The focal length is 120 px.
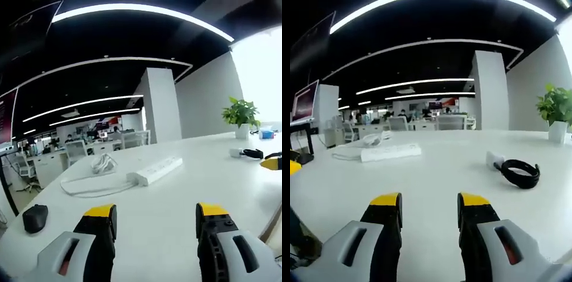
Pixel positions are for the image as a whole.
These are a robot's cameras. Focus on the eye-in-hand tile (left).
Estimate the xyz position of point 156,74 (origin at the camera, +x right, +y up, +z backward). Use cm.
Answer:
(39.7, 180.9, -300.4)

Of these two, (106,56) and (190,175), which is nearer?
(190,175)

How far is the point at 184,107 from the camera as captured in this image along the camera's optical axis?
3.79 meters

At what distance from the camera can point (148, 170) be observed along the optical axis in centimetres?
34.4

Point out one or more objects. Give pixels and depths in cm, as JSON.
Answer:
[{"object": "power strip", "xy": [155, 170], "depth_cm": 35.0}, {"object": "white bench", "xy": [194, 176], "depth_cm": 31.4}]

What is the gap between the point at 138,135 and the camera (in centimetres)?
181.8

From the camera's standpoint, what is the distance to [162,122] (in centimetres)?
314.1

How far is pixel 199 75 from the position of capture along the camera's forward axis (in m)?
2.79

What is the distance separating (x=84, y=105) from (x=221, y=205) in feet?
18.82

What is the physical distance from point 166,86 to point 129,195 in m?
3.32

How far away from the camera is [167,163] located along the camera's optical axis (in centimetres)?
39.1

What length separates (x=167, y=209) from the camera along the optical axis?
0.20 m

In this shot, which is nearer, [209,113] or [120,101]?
[209,113]

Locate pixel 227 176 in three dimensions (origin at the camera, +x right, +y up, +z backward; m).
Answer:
(0.230, -0.094, -0.267)

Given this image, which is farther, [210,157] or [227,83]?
[227,83]

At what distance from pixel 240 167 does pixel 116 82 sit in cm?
434.3

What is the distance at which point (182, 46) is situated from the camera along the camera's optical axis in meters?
2.10

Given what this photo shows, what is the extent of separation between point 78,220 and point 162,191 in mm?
201
